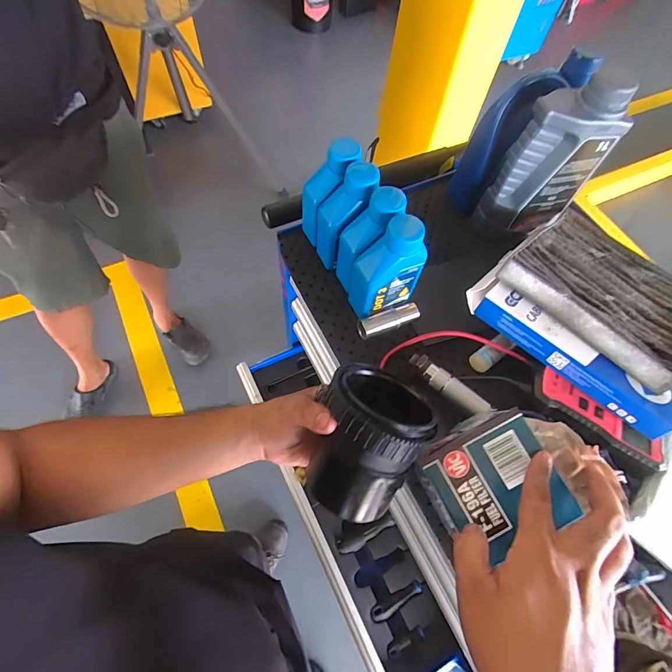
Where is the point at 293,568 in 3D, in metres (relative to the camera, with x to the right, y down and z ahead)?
(-0.134, 0.729, 1.221)

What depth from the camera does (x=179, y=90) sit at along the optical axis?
178.8 centimetres

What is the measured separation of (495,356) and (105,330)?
4.855 feet

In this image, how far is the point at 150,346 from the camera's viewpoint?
4.943 ft

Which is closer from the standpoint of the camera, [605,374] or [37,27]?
[605,374]

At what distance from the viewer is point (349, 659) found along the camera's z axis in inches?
43.72

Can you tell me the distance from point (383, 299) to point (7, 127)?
2.538 ft

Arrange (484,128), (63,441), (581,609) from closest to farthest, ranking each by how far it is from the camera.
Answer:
(581,609) → (63,441) → (484,128)

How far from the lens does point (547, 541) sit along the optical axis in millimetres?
258

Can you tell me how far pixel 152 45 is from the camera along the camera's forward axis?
4.907 feet

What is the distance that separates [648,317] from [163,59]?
194.5 cm

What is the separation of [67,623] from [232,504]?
1.148m

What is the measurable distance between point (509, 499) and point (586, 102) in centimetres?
45.8

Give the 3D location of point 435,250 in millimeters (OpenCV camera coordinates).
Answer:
(152, -132, 597)

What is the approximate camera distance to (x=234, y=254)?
170.5cm

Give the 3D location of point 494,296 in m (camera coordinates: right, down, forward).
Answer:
(0.190, -0.048, 0.465)

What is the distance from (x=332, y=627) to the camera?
114.6cm

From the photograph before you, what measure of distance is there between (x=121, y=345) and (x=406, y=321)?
4.475 ft

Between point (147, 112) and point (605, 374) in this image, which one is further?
point (147, 112)

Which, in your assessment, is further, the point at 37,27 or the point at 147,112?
the point at 147,112

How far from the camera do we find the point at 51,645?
0.198 meters

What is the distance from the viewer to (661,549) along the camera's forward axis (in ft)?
1.271

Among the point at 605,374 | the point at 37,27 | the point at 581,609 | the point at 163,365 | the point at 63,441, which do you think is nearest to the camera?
the point at 581,609
